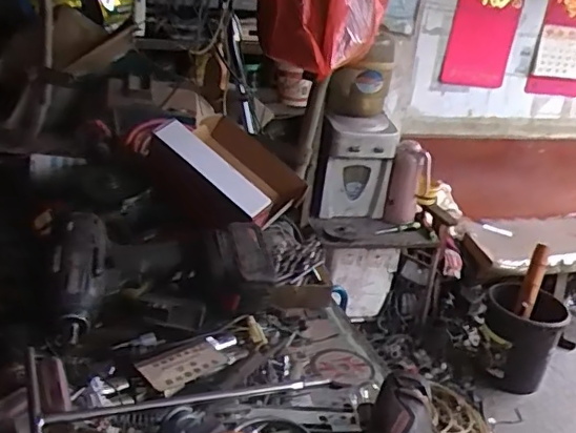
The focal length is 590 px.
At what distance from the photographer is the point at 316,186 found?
97.62 inches

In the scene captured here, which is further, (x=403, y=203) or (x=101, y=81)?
(x=403, y=203)

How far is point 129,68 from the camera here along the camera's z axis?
1504mm

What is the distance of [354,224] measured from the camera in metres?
2.41

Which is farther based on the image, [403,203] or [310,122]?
[403,203]

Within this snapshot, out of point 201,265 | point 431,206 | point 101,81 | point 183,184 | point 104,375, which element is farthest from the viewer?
point 431,206

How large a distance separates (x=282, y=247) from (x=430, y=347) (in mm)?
1721

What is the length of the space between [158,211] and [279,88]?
149.0 centimetres

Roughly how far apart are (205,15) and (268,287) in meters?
1.67

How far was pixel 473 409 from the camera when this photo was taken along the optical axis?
7.318ft

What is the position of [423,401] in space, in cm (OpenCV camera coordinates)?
(13.5, 18.6, 59.2)

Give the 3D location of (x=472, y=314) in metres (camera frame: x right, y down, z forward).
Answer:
(0.848, 0.452, 2.716)

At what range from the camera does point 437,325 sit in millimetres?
2521

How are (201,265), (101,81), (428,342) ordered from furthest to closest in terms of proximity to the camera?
1. (428,342)
2. (101,81)
3. (201,265)

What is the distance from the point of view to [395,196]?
2.48 m

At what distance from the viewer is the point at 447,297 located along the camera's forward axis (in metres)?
2.69

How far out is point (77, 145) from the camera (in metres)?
1.23

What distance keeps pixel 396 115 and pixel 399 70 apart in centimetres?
26.7

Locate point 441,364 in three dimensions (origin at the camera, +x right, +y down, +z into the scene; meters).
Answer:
(0.628, 0.602, 2.410)

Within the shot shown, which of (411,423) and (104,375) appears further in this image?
(104,375)

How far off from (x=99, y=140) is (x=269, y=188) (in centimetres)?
33.2

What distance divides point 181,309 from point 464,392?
1906 millimetres

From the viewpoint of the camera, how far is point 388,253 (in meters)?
2.42
